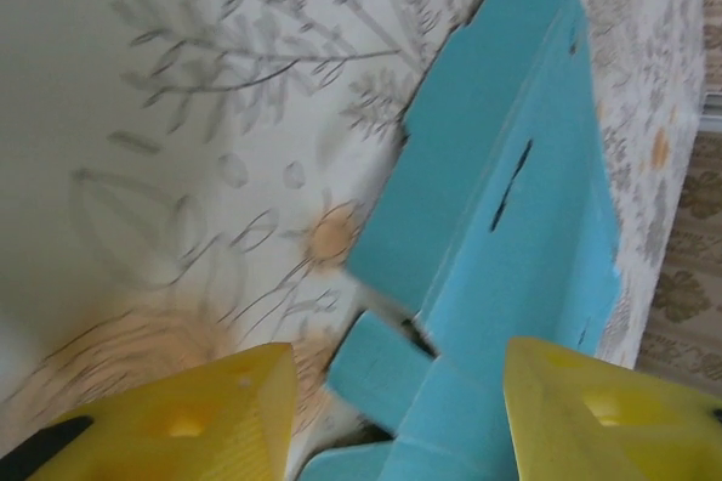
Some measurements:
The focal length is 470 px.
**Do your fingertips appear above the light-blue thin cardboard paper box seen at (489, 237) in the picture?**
no

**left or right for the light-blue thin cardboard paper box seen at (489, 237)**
right

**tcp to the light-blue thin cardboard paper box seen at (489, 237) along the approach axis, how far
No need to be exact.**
7cm

